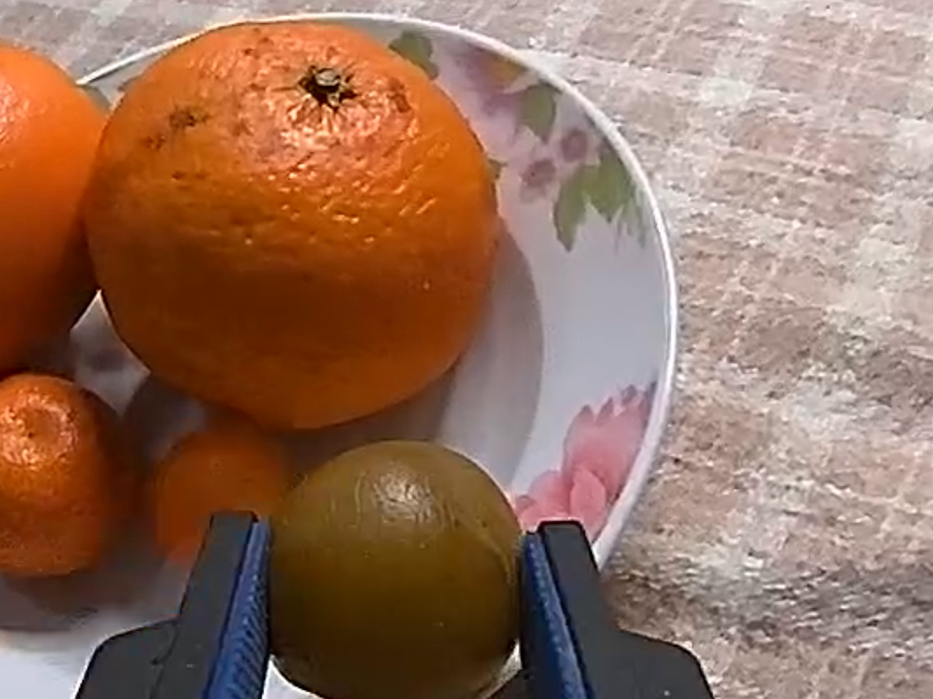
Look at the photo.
Width of the big orange at (294,226) please. I need it in m. Answer: 0.067 m.
Find the depth of the small brown-green round fruit at (392,549). I need it in m. Answer: 0.110 m.
